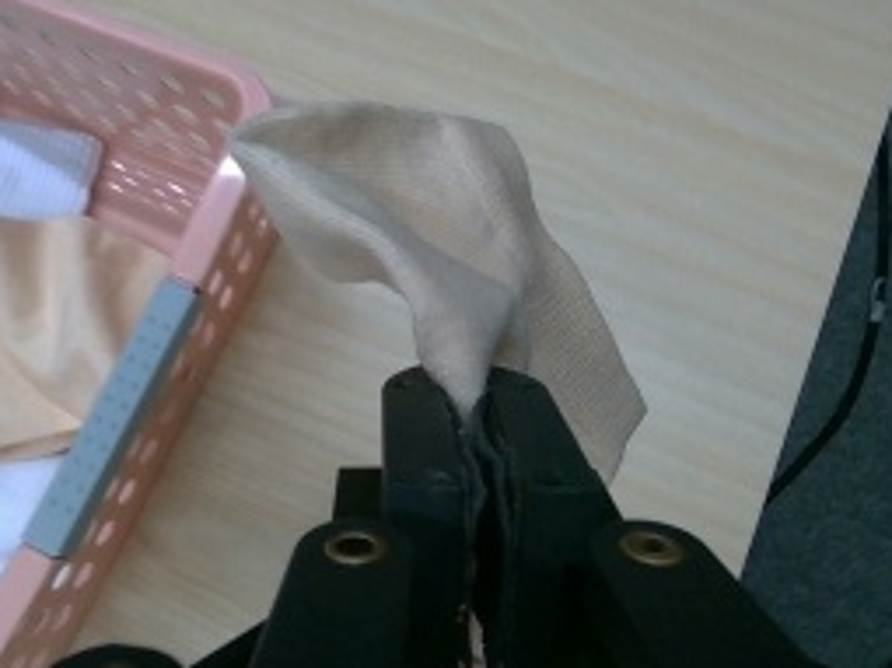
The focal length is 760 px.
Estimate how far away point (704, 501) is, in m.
0.265
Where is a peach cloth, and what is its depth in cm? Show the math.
Location: (29, 292)
Edges: (24, 222), (24, 456)
Apparent span = 456 - 222 = 234 px
Actual span: about 8.0 cm
Depth = focal length * actual span / apparent span = 760 * 8.0 / 234 = 26.0 cm
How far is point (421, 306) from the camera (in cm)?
10.7
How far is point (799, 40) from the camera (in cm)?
30.4
